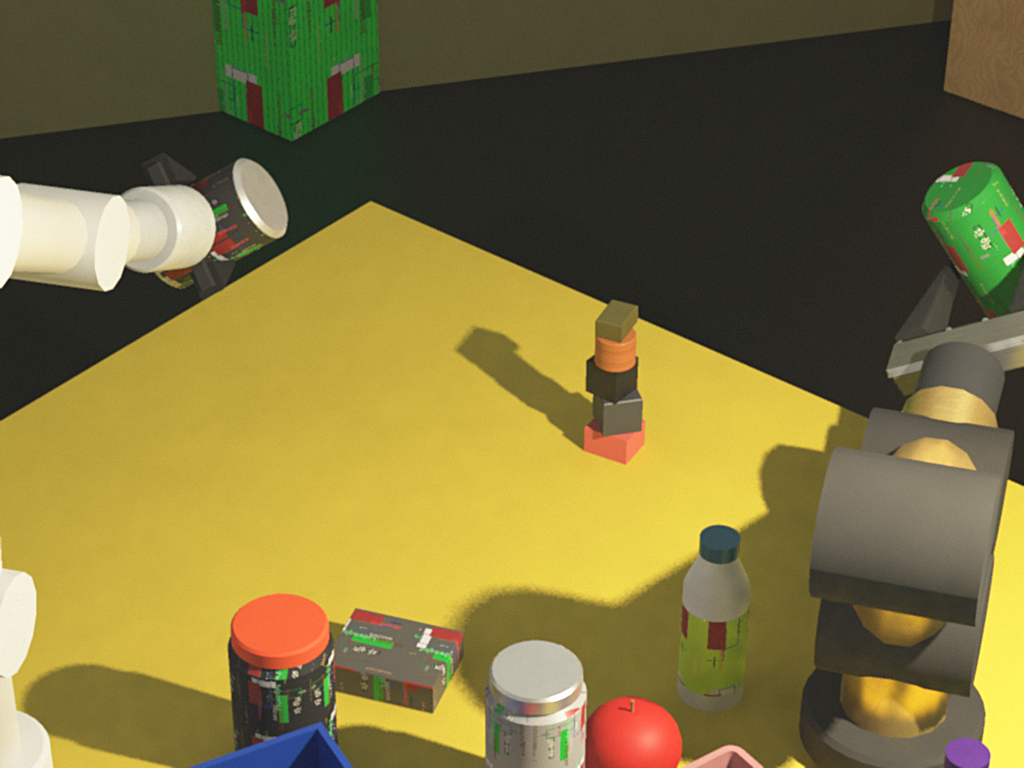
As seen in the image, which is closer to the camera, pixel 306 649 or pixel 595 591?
pixel 306 649

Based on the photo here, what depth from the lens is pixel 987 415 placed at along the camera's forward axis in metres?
2.07

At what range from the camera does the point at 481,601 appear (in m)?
2.05

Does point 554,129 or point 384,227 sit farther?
point 554,129

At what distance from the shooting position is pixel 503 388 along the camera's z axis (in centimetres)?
229.0

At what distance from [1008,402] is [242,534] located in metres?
1.81

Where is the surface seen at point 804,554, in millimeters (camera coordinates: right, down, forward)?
(237, 138, 2100)

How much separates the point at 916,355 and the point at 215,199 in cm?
59.9

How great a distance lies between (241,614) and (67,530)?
1.095 ft

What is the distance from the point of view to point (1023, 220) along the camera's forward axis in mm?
2209

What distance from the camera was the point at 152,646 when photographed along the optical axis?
200.2cm

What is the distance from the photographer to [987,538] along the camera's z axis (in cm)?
167.6

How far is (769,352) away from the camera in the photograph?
377.4 centimetres

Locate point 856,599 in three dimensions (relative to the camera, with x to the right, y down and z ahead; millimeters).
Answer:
(229, 143, 1723)

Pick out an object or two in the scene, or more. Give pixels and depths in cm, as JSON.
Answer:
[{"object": "block", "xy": [616, 321], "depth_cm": 213.4}, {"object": "cube", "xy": [610, 381], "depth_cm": 216.0}]

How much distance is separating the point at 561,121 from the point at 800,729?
2522 mm

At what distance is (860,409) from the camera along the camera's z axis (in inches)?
144.01

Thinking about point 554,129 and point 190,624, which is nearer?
point 190,624
